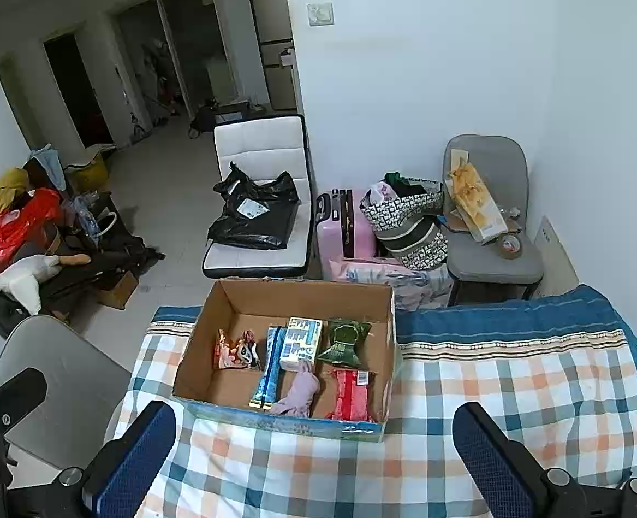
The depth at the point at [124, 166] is 3212 mm.
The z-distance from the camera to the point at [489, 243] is 1163 mm.
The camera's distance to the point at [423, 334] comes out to 593 mm.
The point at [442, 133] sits 1183 mm from the camera.
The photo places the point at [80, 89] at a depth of 3044 mm.
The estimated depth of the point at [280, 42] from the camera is 3031 mm.
